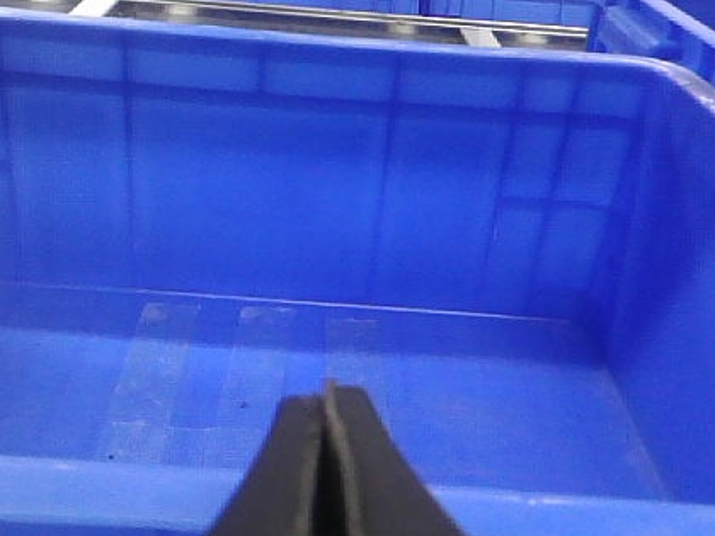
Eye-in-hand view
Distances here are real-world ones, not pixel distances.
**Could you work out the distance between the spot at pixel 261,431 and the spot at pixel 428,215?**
14.8cm.

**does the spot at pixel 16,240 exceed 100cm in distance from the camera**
No.

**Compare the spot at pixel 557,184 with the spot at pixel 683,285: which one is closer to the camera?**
The spot at pixel 683,285.

